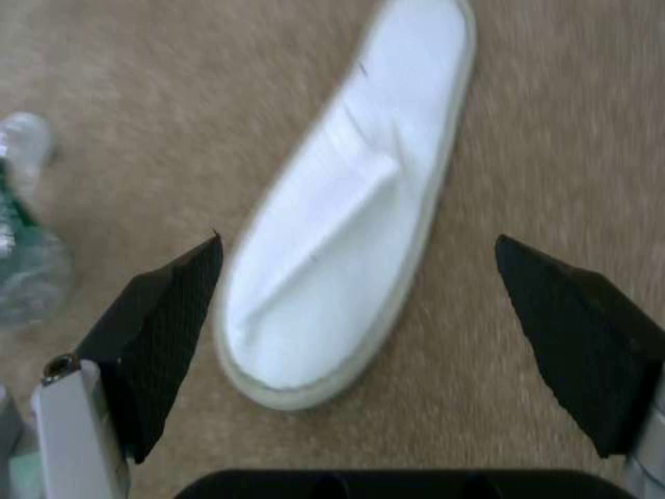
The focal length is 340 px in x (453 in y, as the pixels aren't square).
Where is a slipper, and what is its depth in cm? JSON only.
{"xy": [340, 236], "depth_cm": 20.2}
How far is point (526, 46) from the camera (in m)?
0.237
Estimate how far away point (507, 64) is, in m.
0.236
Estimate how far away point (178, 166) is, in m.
0.273
